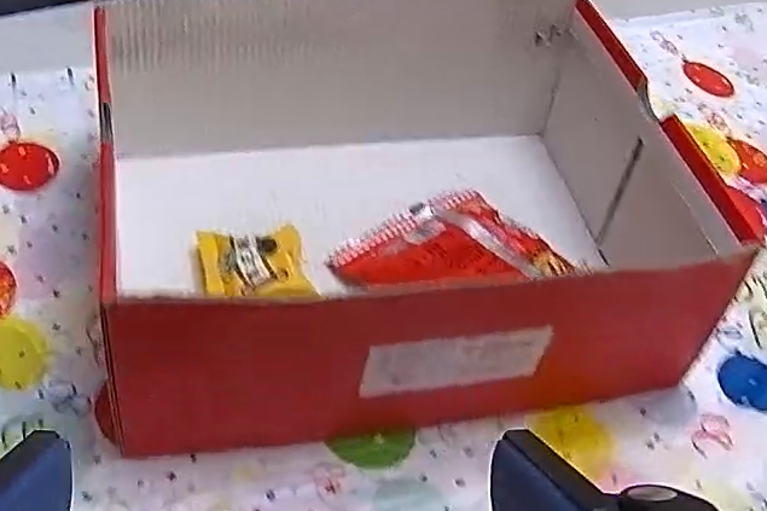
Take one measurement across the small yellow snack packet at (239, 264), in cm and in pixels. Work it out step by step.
Actual size ≈ 5.1 cm
Endpoints: (201, 267), (301, 260)
Size in pixels = √((301 − 201)² + (267 − 260)²) = 100 px
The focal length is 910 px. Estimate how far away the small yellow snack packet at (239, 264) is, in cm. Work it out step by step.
Depth = focal length × actual size / size in pixels = 910 × 5.1 / 100 = 46.4 cm
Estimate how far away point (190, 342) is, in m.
0.33
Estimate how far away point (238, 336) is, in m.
0.33
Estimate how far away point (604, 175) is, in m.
0.49
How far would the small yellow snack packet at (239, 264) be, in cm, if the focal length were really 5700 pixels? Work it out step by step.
Depth = focal length × actual size / size in pixels = 5700 × 5.1 / 100 = 290.7 cm
